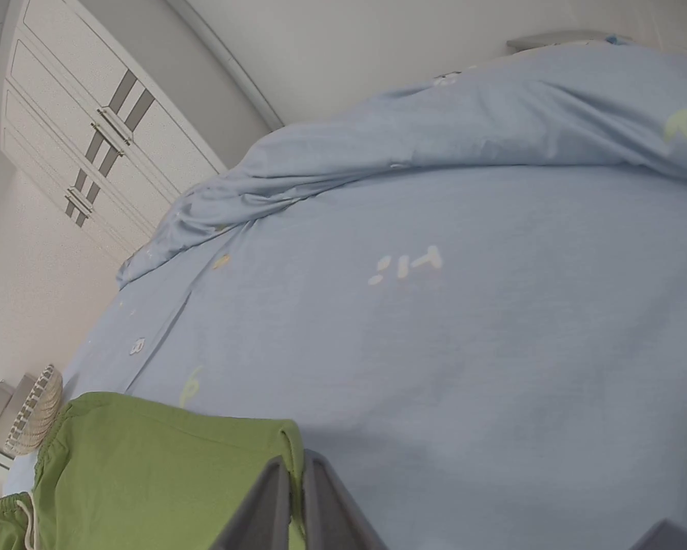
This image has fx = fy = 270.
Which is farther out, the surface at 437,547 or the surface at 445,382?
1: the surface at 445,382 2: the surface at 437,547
1
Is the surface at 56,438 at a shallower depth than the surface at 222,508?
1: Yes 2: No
2
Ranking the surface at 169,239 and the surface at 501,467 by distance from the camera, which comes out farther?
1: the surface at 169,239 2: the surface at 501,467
1
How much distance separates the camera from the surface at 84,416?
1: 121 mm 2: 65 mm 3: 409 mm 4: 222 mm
4
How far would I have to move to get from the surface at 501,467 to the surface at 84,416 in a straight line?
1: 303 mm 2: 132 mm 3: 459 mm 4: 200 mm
3
